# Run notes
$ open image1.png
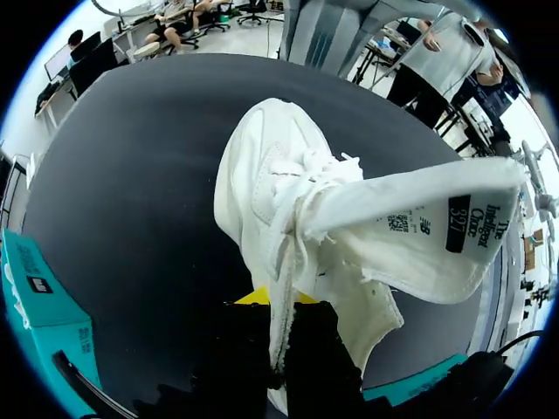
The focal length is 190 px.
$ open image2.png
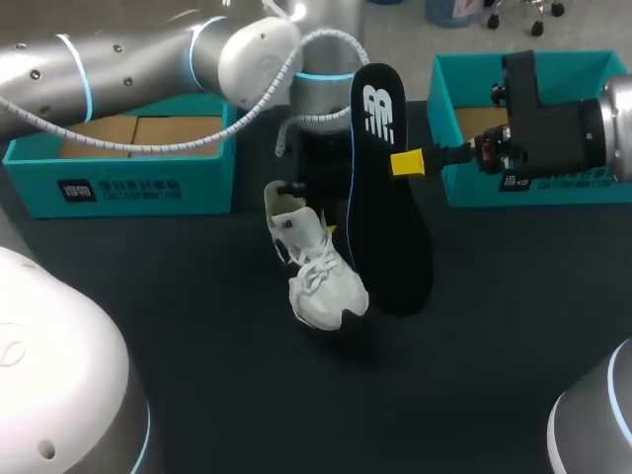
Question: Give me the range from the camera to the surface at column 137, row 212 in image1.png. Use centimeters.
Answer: It's about 20.3 centimetres away.

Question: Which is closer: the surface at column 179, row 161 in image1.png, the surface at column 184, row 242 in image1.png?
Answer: The surface at column 184, row 242 in image1.png is in front.

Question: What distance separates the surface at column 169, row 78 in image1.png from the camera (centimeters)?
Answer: Depth: 29.6 centimetres.

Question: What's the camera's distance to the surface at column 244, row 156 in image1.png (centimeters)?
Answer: Close to 11.8 centimetres.

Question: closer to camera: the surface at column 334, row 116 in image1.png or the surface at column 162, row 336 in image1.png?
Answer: It's the surface at column 162, row 336 in image1.png.

